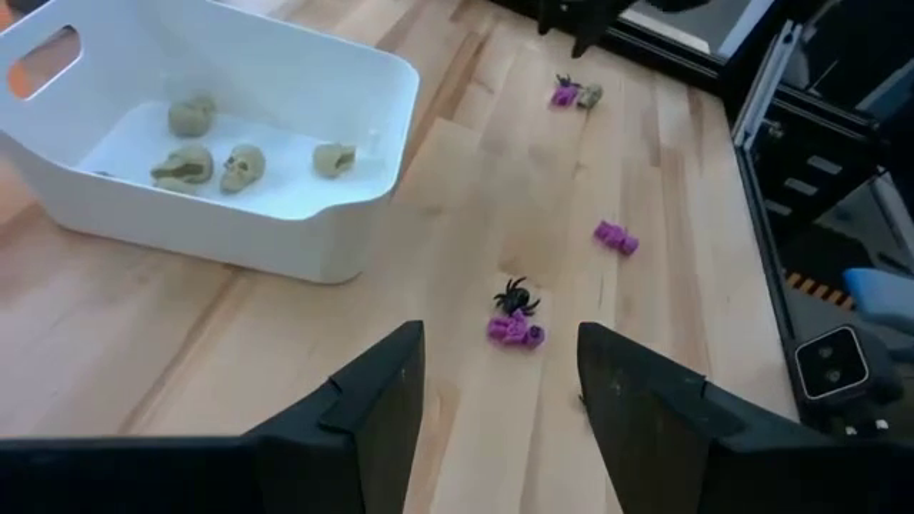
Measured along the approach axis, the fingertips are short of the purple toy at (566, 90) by 42.4 centimetres.
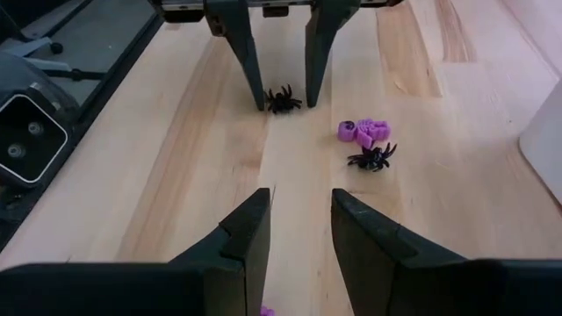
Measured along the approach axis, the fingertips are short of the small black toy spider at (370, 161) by 7.8 centimetres.
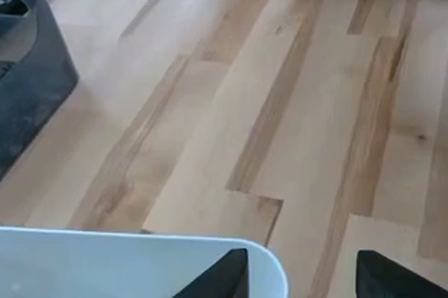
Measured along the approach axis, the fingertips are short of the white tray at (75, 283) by 11.6 centimetres.
